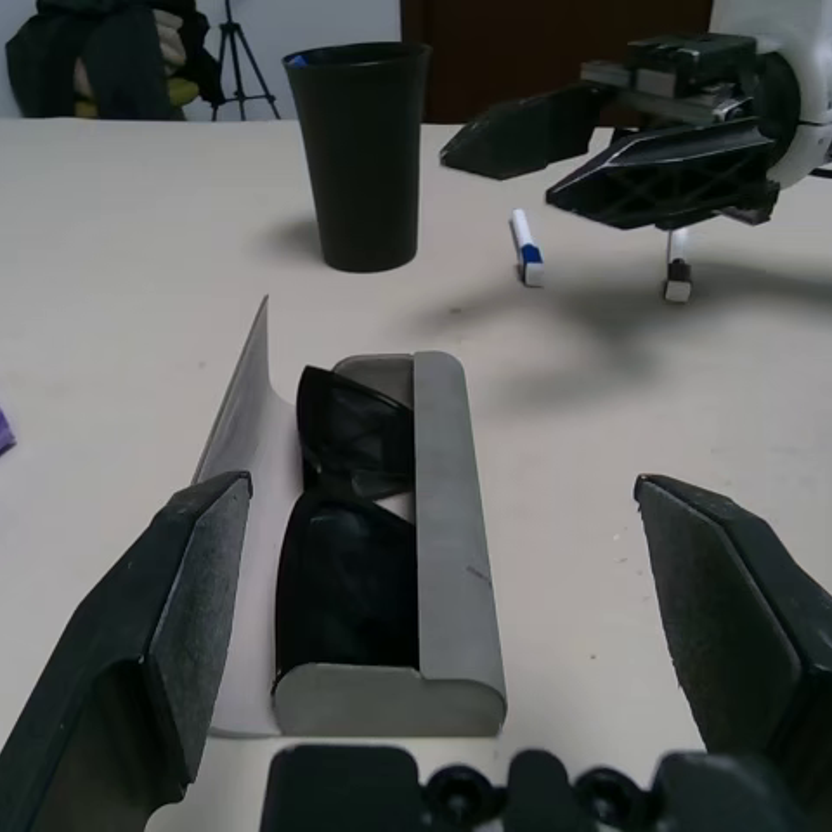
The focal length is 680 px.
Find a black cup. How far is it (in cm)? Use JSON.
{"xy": [361, 91], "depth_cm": 34.3}
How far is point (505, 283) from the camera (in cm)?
38.7
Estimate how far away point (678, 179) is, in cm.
21.9
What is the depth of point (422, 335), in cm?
34.3
